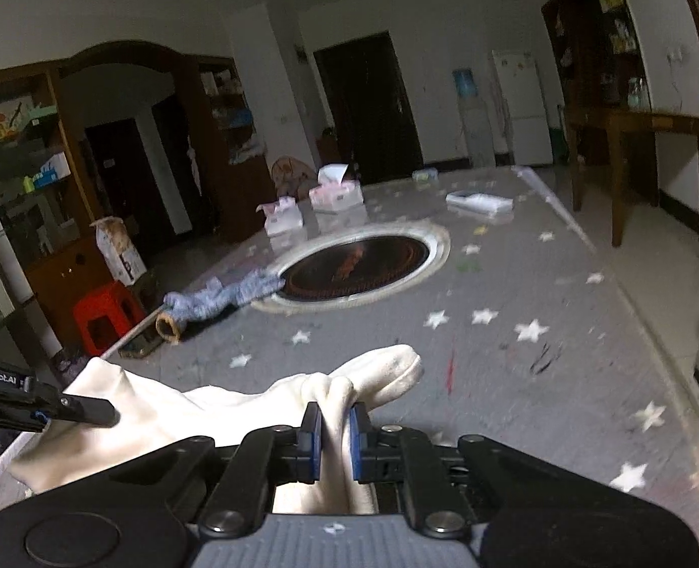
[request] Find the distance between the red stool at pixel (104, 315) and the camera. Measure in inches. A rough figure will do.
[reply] 69 in
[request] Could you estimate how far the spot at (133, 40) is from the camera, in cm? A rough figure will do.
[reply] 237 cm
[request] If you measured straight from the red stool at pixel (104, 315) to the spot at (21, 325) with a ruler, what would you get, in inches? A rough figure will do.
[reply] 20 in
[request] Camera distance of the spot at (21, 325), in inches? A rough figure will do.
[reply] 52 in
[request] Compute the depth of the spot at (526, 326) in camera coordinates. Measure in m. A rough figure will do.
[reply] 0.31 m
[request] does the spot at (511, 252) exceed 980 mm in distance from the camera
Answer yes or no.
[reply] No
